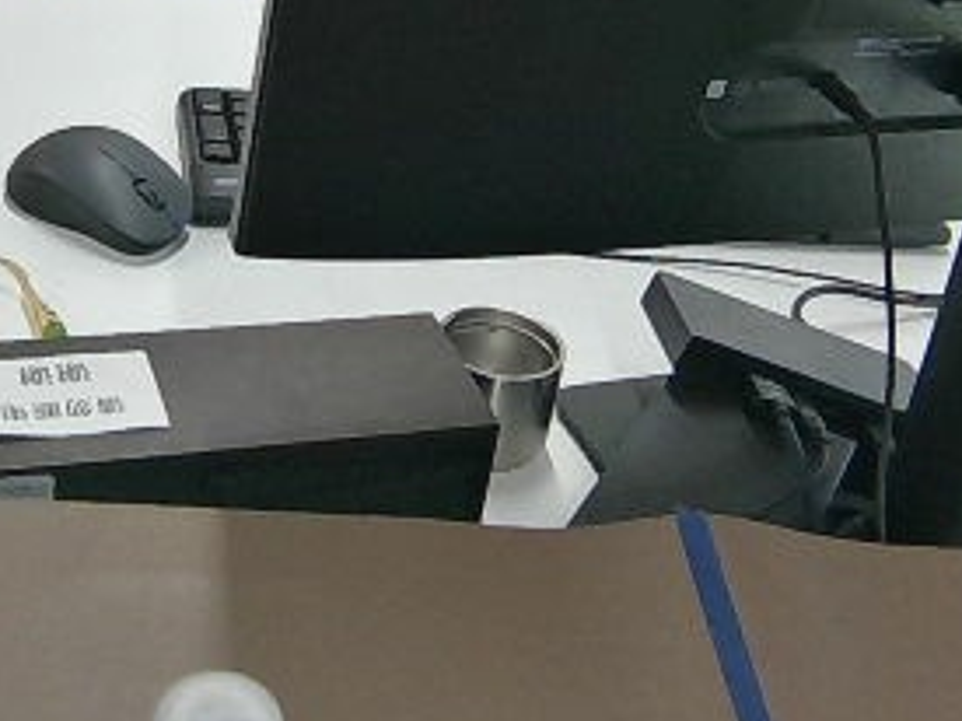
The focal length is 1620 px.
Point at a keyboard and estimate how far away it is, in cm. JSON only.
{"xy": [208, 117], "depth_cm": 94.0}
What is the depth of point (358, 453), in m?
0.62
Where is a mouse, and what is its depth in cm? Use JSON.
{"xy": [85, 180], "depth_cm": 84.4}
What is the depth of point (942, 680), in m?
0.48
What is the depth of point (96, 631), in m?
0.46
